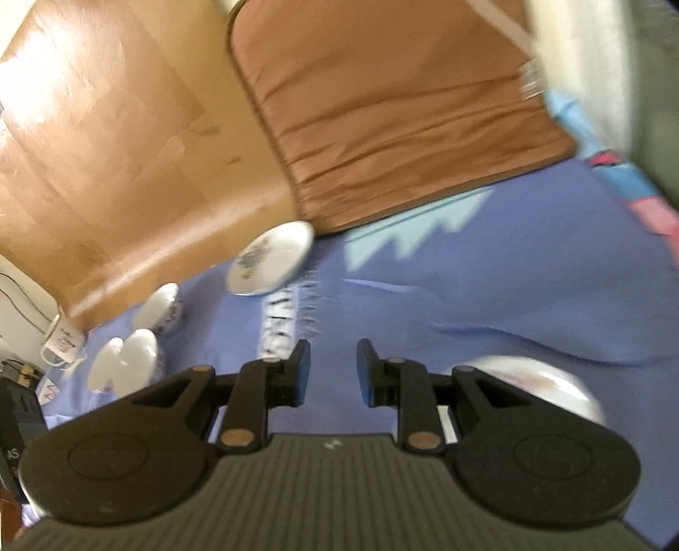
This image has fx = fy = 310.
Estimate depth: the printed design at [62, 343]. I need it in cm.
47.7cm
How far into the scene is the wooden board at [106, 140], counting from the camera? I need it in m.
0.341m
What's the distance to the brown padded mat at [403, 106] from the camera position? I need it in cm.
32.9cm
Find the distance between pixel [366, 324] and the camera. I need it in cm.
24.5cm
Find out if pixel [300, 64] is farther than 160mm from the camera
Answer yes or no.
yes
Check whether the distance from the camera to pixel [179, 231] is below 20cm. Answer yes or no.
no
